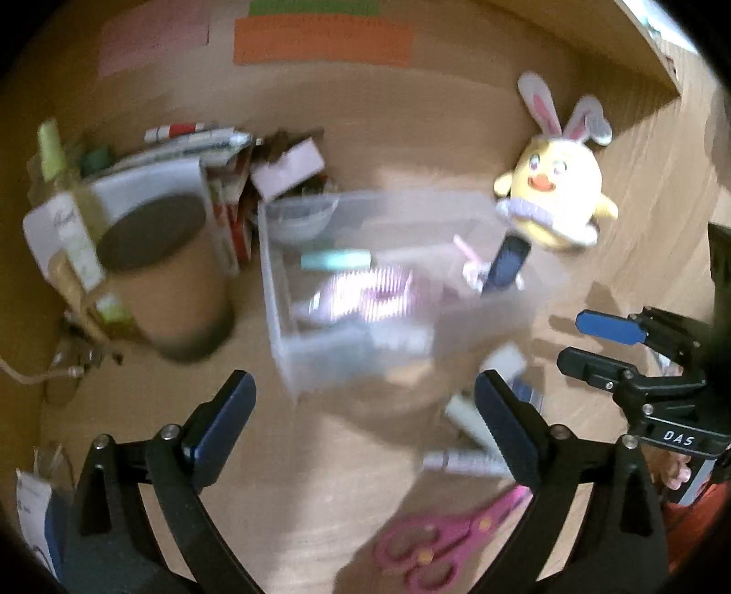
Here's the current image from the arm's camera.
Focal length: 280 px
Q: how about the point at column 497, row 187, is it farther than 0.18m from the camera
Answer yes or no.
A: yes
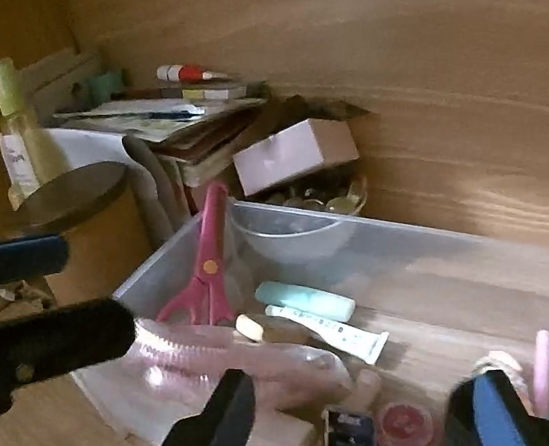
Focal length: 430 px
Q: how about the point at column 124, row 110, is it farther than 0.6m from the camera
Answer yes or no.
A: no
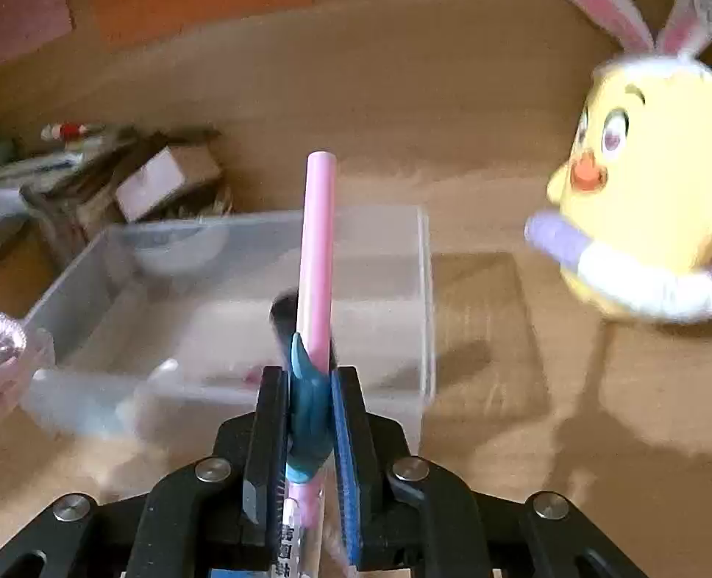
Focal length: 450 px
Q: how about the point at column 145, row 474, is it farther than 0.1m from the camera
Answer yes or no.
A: yes
